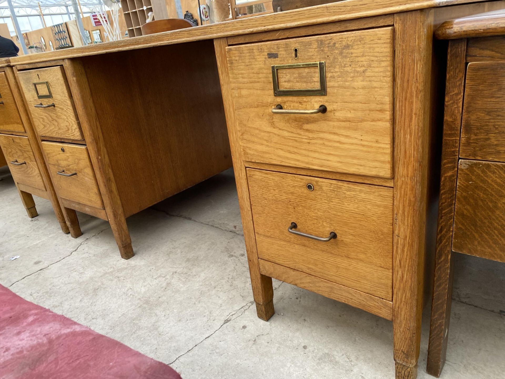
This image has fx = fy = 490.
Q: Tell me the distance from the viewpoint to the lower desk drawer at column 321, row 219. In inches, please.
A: 40.1
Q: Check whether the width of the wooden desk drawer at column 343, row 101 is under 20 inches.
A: Yes
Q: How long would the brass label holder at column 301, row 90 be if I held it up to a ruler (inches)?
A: 3.9
